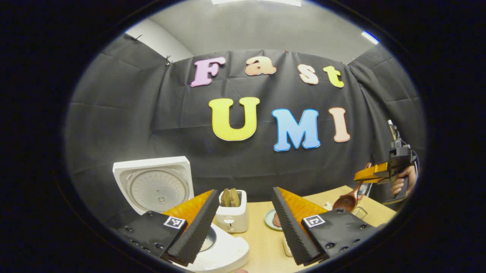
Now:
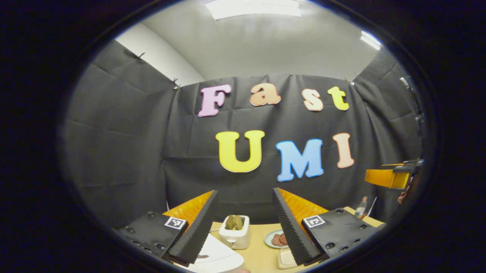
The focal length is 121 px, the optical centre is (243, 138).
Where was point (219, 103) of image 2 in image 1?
[213, 73]
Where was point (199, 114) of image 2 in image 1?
[192, 84]
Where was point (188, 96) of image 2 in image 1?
[181, 69]
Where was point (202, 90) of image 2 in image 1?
[195, 63]
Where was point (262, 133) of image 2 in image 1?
[257, 100]
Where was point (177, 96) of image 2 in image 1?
[170, 71]
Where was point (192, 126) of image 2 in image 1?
[184, 96]
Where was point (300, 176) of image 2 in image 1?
[296, 146]
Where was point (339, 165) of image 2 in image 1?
[336, 139]
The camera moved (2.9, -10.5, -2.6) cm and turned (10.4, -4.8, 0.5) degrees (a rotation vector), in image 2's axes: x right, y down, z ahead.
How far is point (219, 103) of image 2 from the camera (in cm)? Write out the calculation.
Match in image 1: (213, 73)
Lens distortion: too large to triangulate
Depth ≈ 103.4 cm
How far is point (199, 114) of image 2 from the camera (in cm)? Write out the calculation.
Match in image 1: (192, 84)
Lens distortion: too large to triangulate
Depth ≈ 102.7 cm
